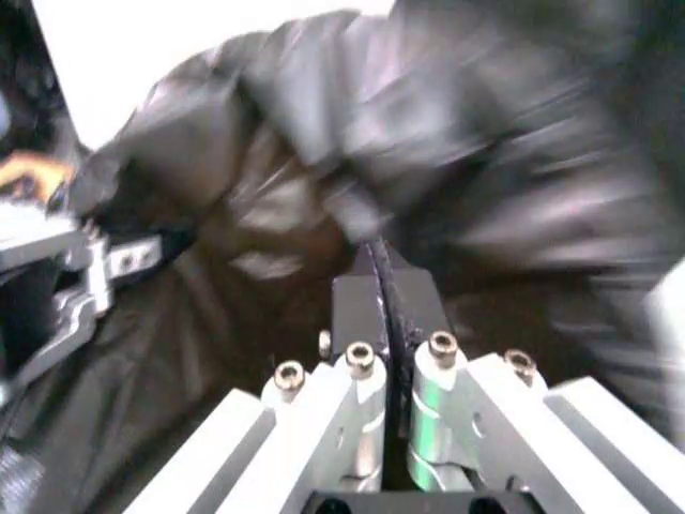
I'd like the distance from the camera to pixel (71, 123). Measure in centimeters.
79.7 centimeters or so.

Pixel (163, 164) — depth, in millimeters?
It's about 184 millimeters away.

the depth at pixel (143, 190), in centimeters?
18.6 centimeters from the camera.

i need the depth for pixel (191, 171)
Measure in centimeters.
Approximately 18.8 centimeters.

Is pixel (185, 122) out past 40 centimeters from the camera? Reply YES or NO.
NO.

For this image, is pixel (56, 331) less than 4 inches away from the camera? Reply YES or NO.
NO.

